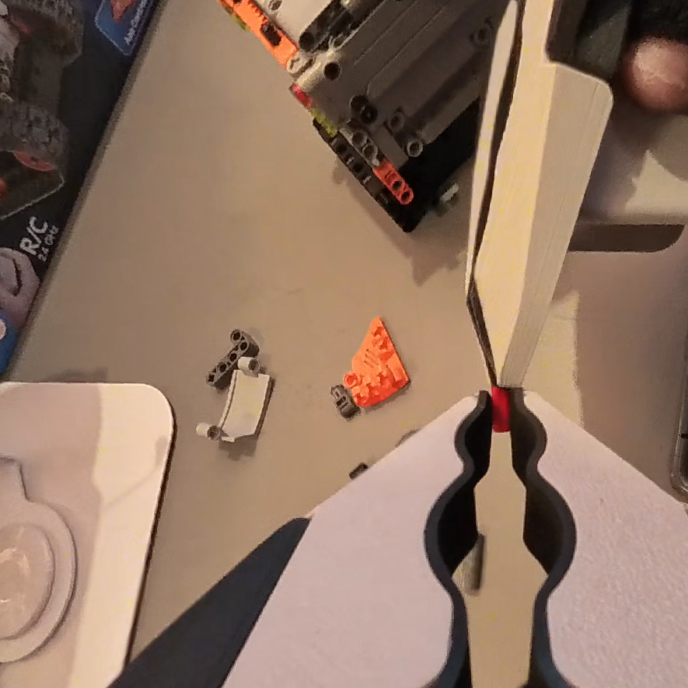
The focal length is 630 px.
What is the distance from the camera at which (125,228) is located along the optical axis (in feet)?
1.475

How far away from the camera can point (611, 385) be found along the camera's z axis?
24.2 cm

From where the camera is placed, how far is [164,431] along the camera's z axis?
1.205 feet

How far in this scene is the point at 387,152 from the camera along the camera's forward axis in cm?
29.0

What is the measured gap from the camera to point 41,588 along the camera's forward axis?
0.364 metres

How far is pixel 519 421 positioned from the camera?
117 mm

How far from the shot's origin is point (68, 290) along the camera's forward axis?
1.503ft

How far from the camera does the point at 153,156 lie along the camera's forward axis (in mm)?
458

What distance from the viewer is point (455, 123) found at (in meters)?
0.302
